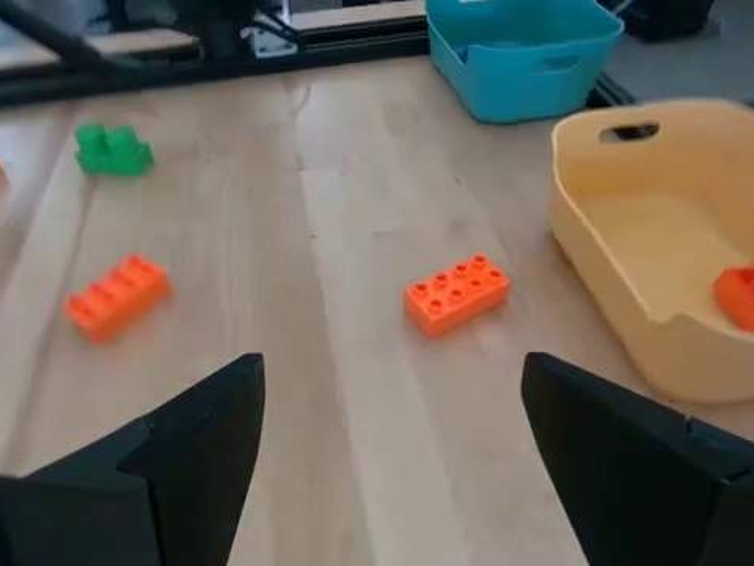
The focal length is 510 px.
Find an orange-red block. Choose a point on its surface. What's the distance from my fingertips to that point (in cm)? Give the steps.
Where the fingertips would meet: pixel (394, 371), depth ≈ 10.9 cm
Orange-red block: pixel (465, 290), depth ≈ 32.5 cm
Forward = object depth - fingertip depth = 32.5 - 10.9 = 21.6 cm
Right of the fingertips ≈ 6.6 cm
Down from the fingertips ≈ -1.5 cm
Straight-line distance = √(forward² + right² + down²) = √(21.6² + 6.6² + (-1.5)²) = 22.6 cm
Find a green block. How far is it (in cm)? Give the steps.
Position in the image: (113, 154)
Opposite edges: (79, 149), (150, 149)
Size in the image = 150 - 79 = 71 px
Actual size ≈ 6.3 cm
Distance = focal length × actual size / size in the image = 510 × 6.3 / 71 = 45.3 cm
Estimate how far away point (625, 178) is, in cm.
37.7
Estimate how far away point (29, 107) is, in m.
0.566
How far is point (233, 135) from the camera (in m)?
0.502
